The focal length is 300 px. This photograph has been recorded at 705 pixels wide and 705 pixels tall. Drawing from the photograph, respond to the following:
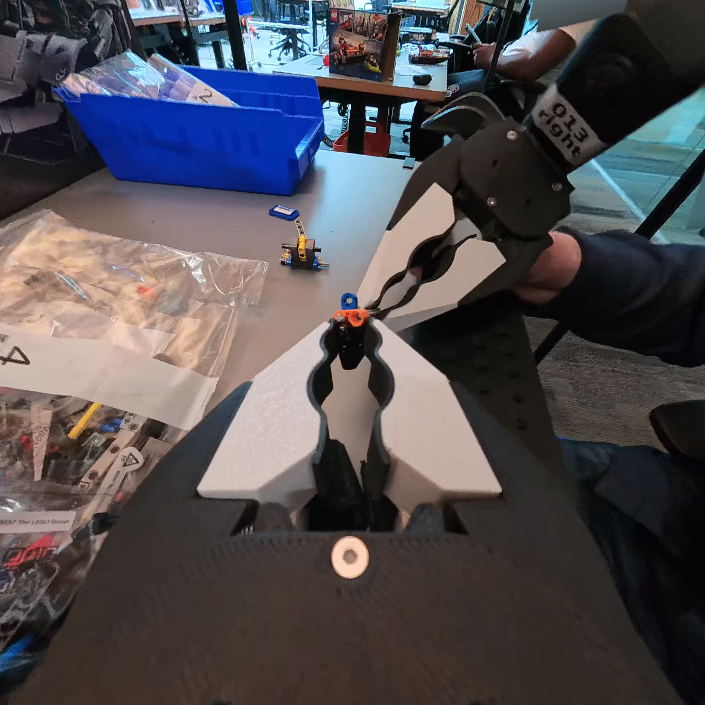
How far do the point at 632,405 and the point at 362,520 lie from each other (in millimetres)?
1351

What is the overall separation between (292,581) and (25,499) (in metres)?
0.201

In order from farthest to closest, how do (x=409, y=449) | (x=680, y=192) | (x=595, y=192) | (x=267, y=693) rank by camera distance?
(x=595, y=192)
(x=680, y=192)
(x=409, y=449)
(x=267, y=693)

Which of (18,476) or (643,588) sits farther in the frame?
(643,588)

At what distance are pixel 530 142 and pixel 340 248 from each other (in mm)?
216

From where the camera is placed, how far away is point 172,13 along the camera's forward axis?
2.071m

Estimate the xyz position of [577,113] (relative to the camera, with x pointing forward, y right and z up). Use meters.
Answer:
(0.142, 0.108, 0.114)

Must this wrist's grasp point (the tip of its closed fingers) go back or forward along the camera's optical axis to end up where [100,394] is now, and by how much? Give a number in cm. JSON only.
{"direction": "forward", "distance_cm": 3.1}

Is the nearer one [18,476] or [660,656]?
[18,476]

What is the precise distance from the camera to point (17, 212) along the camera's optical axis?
369 mm

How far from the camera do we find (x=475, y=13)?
2629 millimetres

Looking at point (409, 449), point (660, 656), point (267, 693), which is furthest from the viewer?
point (660, 656)

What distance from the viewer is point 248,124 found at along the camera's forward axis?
0.361 meters

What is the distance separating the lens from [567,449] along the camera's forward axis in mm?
343

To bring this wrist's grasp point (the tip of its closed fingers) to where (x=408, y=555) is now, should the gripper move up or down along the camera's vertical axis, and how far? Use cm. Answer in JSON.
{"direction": "down", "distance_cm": 4.9}

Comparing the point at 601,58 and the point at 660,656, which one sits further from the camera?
the point at 660,656

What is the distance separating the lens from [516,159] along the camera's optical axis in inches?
6.86

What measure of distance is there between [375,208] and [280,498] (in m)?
0.434

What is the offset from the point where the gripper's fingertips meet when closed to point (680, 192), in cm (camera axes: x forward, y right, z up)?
(30.0, 50.1, 22.9)

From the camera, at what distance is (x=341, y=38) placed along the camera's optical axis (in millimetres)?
1219

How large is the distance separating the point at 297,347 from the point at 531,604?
91mm

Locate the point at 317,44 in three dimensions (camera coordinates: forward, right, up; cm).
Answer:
(431.0, -51.1, 449.2)

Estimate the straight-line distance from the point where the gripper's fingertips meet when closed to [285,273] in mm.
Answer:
195

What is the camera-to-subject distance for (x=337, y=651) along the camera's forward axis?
0.040 metres

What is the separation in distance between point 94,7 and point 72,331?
51.8cm

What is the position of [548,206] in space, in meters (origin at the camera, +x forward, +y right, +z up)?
(0.175, 0.116, 0.087)

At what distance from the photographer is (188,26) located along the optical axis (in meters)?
2.085
